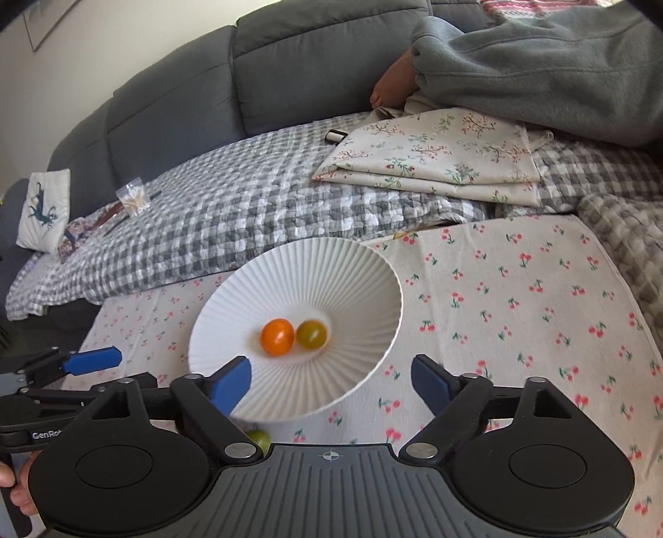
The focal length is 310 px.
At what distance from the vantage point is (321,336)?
288mm

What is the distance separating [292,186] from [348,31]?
0.55 meters

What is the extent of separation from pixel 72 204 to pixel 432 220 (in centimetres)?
141.3

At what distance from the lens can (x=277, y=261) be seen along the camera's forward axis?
1.176ft

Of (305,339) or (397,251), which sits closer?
(305,339)

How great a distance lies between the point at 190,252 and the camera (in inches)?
17.48

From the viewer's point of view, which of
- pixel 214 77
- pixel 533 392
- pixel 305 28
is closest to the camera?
pixel 533 392

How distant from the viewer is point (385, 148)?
0.43 metres

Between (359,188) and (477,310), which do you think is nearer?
(477,310)

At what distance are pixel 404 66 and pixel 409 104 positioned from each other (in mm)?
87

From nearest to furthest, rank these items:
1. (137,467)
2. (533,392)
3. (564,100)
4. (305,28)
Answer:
(137,467), (533,392), (564,100), (305,28)

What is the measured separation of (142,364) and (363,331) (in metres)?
0.30

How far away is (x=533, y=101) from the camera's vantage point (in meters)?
0.33

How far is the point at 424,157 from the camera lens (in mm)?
397

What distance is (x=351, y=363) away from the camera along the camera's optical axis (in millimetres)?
240

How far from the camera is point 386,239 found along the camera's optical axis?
14.15 inches

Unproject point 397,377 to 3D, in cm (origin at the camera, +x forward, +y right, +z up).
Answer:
(24.6, 5.6, -9.2)

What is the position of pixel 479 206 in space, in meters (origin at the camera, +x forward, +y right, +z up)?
(0.354, 0.187, 0.082)

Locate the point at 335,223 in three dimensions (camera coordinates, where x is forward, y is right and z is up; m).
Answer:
(0.386, 0.005, 0.057)

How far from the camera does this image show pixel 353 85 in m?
0.68

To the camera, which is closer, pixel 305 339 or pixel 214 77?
pixel 305 339

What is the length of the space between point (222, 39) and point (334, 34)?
1.321 ft

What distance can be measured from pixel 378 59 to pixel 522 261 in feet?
2.08
